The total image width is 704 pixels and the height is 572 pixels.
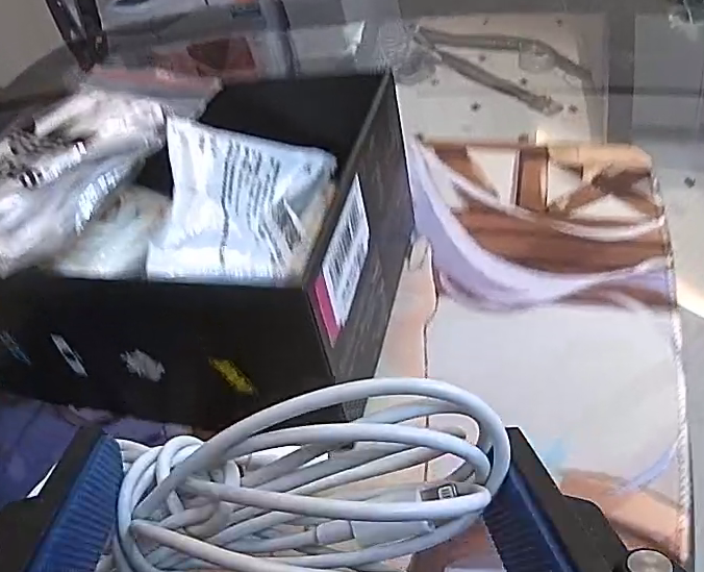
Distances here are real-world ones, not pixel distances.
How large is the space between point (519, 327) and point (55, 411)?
0.182 m

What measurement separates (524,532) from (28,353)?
7.50 inches

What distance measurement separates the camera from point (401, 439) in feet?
0.323

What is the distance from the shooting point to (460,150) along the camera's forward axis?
0.315 metres

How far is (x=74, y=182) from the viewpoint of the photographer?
21.2 centimetres

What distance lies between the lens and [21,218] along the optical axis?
7.75 inches

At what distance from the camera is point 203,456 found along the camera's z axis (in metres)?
0.109

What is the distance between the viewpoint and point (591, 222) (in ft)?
0.855

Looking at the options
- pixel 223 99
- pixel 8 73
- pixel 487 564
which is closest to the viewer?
pixel 487 564

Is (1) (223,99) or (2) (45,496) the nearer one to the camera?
(2) (45,496)

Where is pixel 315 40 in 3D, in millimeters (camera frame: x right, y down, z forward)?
(-28, -203, 503)

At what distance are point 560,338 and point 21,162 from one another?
206 mm

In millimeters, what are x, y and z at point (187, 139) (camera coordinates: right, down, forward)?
(-60, -54, 226)

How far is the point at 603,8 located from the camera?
46.6cm

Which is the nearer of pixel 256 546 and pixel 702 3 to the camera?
pixel 256 546

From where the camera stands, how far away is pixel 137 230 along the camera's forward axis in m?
0.242

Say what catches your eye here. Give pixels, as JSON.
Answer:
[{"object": "coiled white cable", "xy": [311, 488]}]

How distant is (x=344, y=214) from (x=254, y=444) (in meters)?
0.088
